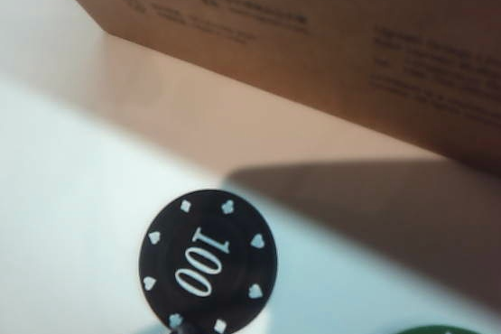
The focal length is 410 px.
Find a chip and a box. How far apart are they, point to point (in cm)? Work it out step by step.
Chip: at (208, 262), depth ≈ 10.6 cm
Box: at (390, 45), depth ≈ 6.5 cm
Difference in the image plane ≈ 5.3 cm
Depth difference = 10.6 − 6.5 = 4.1 cm
Distance = √(difference in the image plane² + depth difference²) = √(5.3² + 4.1²) = 6.7 cm
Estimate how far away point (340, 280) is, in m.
0.096
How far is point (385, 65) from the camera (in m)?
0.071
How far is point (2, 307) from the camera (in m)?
0.124
